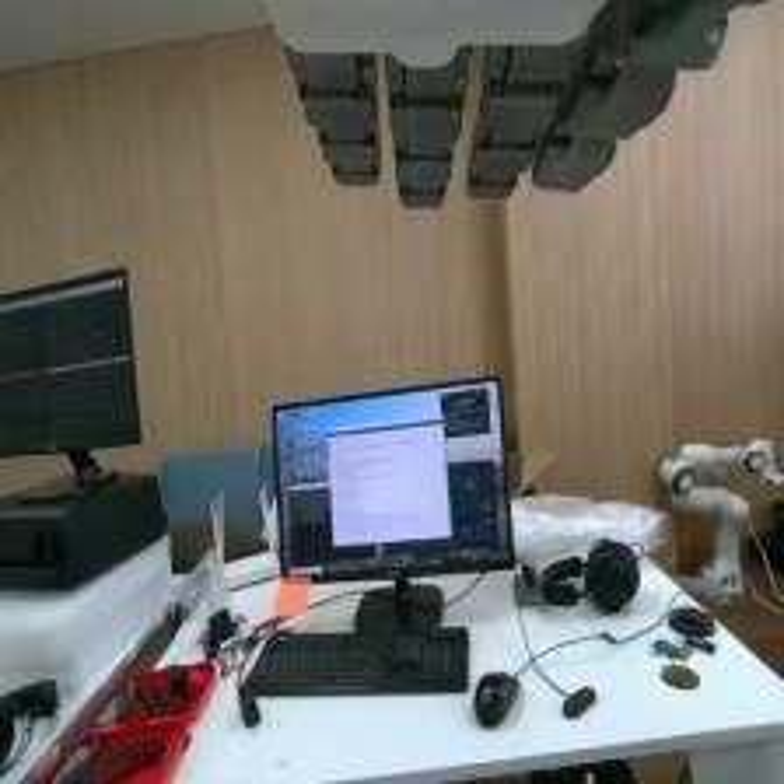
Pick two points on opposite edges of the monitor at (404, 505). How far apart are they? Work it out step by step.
Actual size ≈ 51.0 cm
Opposite edges: (281, 514), (504, 498)
Apparent size = √((504 - 281)² + (514 - 498)²) = 224 px
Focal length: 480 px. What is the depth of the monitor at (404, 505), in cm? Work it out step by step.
Depth = focal length × actual size / apparent size = 480 × 51.0 / 224 = 109.3 cm
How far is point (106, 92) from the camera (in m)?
2.64
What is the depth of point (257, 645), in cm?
106.6
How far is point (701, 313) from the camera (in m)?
2.57
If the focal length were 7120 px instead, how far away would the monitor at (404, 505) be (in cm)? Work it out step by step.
Depth = focal length × actual size / apparent size = 7120 × 51.0 / 224 = 1621.1 cm
